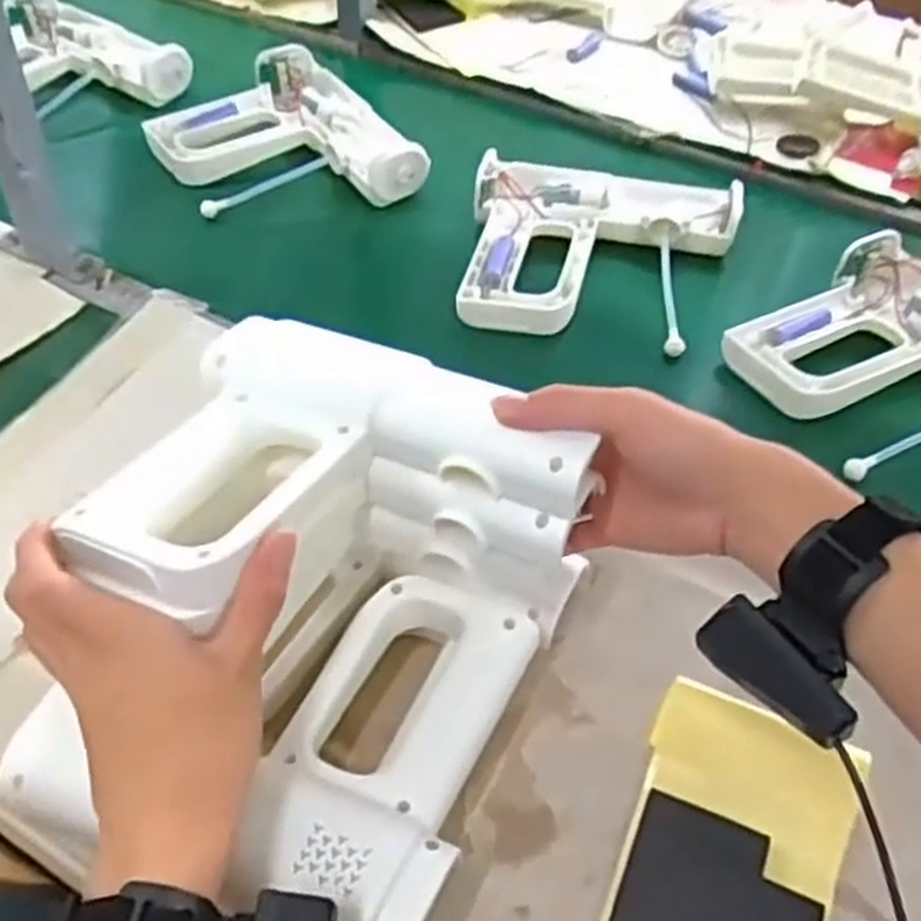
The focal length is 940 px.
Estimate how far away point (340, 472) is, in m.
0.42
